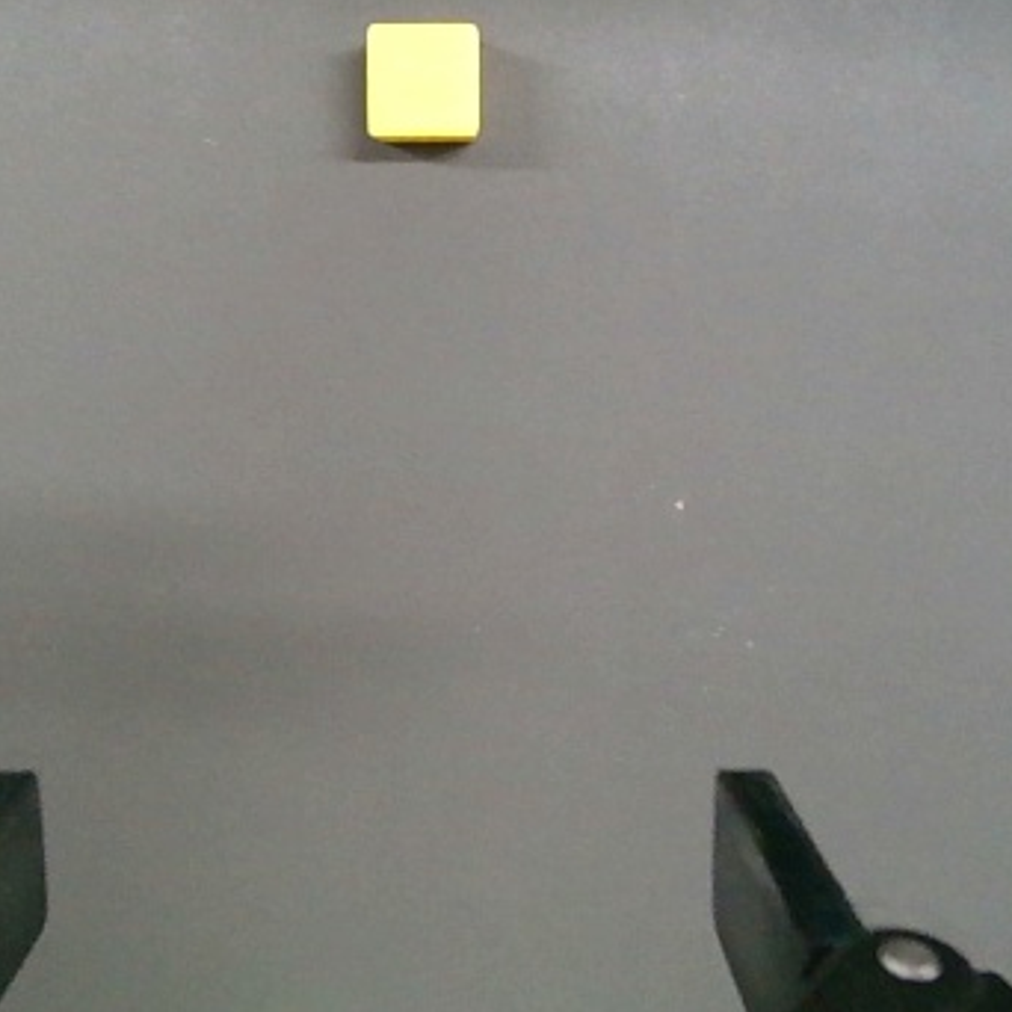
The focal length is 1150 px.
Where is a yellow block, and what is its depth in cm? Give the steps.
Location: (418, 63)
Edge pixels: (423, 25), (423, 140)
Apparent size = 140 - 25 = 115 px
True size ≈ 5.1 cm
Distance = focal length * true size / apparent size = 1150 * 5.1 / 115 = 51.0 cm
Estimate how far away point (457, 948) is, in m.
0.643
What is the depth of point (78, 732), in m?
0.625
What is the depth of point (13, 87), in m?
0.566
